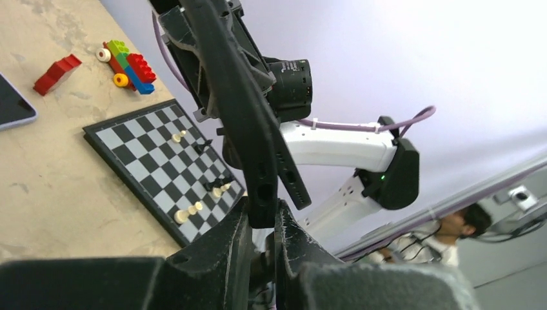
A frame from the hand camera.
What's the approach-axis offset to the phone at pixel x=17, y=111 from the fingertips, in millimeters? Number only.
218
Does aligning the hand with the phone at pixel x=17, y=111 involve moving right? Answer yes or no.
No.
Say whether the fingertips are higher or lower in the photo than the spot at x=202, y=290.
Higher.
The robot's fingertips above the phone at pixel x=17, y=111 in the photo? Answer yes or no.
No.
